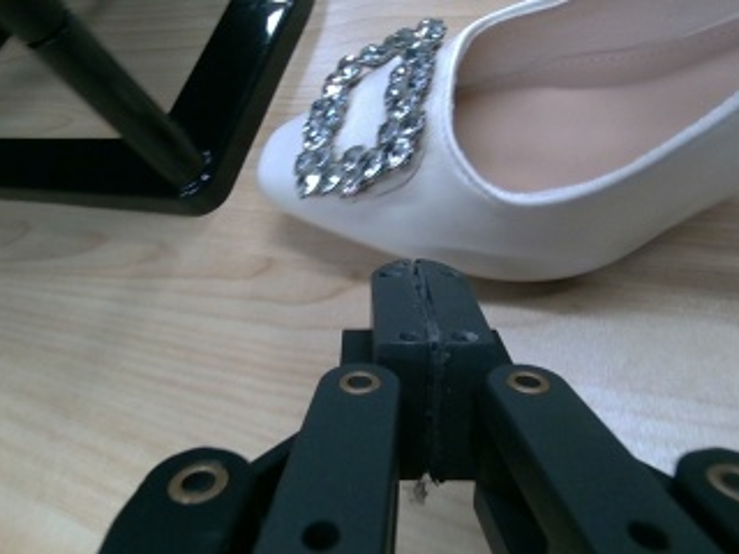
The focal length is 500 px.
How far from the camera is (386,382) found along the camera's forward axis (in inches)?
2.87

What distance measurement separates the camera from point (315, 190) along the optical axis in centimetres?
13.5

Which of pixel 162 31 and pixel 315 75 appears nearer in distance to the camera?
pixel 315 75

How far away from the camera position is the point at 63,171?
0.219 m

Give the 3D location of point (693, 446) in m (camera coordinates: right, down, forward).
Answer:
(0.073, 0.038, 0.112)

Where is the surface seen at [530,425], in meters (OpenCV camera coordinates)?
(0.020, 0.019, 0.063)

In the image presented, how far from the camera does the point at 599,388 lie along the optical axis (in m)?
0.123

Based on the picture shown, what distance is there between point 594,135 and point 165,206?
6.17 inches

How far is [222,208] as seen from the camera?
194 mm

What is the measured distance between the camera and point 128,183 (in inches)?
7.90

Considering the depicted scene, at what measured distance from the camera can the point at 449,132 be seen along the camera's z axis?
0.115 m

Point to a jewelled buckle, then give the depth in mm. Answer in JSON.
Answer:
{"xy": [412, 107], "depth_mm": 121}

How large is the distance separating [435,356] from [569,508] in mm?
33

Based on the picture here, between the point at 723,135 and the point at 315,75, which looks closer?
the point at 723,135

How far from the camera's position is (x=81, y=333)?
18.9 cm

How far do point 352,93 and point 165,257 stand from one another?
0.326 ft

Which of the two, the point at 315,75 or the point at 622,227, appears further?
the point at 315,75

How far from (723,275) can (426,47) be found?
0.096 metres
